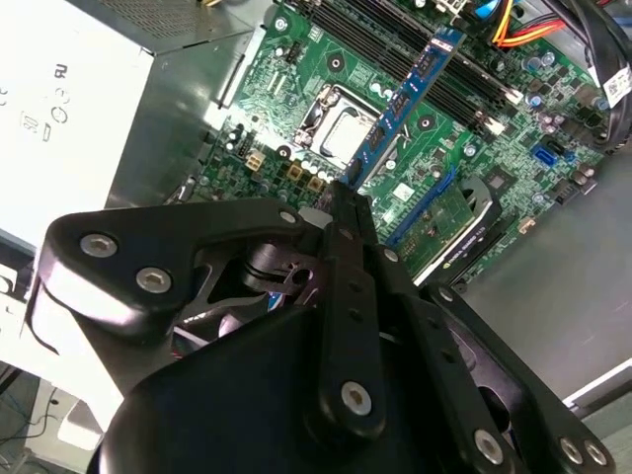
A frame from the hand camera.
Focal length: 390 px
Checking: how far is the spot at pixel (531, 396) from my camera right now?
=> 9.3 cm
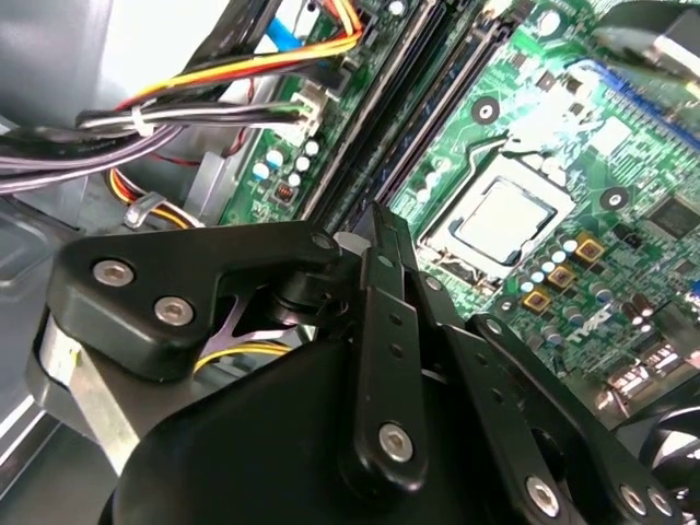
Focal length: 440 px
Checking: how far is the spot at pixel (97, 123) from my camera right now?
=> 14.5 cm
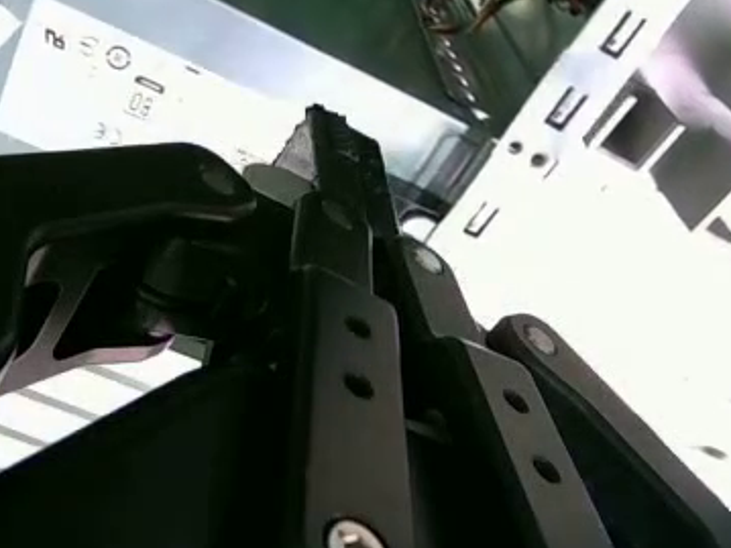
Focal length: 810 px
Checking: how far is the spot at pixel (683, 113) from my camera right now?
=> 39.2 cm
